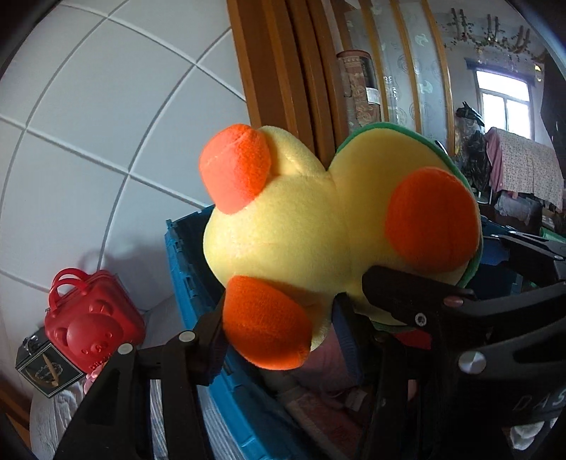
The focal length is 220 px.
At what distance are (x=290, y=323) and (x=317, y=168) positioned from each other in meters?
0.07

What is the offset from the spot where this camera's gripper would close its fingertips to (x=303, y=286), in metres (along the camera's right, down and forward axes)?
(0.010, -0.013, -0.034)

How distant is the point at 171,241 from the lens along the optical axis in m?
0.34

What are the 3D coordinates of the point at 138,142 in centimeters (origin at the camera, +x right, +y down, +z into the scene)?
(-40.9, -27.7, 47.6)

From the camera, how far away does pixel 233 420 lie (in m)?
0.11

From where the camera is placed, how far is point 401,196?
0.08 m

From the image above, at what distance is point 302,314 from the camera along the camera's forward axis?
95 millimetres

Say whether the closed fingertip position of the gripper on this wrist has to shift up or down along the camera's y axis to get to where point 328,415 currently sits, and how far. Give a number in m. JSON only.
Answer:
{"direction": "down", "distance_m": 0.153}

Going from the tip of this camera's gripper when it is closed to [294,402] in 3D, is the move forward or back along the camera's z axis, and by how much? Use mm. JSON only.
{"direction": "forward", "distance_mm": 63}

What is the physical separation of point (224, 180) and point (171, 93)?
655 millimetres

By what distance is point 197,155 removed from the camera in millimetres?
619

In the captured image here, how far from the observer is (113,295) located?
409mm

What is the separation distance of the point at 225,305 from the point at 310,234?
0.05 metres

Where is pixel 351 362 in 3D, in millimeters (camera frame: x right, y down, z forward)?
(28, 51, 76)

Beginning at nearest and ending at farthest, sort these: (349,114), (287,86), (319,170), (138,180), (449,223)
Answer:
(449,223)
(319,170)
(138,180)
(287,86)
(349,114)

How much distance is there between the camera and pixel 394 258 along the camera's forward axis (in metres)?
0.09

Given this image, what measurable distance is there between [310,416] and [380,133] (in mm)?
257

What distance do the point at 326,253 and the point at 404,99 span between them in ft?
4.61

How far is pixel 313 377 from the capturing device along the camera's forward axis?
0.588ft

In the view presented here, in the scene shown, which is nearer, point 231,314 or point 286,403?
point 231,314

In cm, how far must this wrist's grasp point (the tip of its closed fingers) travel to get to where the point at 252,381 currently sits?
7.4

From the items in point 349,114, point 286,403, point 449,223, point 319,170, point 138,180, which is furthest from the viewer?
point 349,114

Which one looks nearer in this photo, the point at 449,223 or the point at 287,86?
the point at 449,223

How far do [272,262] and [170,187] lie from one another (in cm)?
62.1

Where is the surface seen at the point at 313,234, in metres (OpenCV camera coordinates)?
(0.014, -0.002, 0.093)

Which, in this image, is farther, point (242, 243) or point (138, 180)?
point (138, 180)

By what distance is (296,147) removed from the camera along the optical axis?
9.7cm
